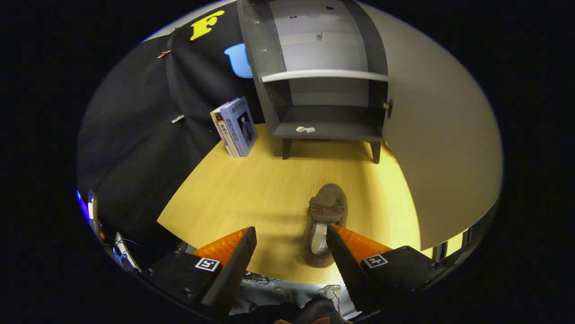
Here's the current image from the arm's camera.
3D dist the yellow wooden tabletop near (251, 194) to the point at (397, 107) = 47.4 cm.
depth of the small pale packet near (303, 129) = 45.6 cm.
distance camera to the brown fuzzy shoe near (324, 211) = 28.9 cm.
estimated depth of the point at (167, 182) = 73.5 cm.
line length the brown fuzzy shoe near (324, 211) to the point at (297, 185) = 16.6 cm.
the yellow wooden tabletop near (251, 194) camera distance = 44.5 cm.
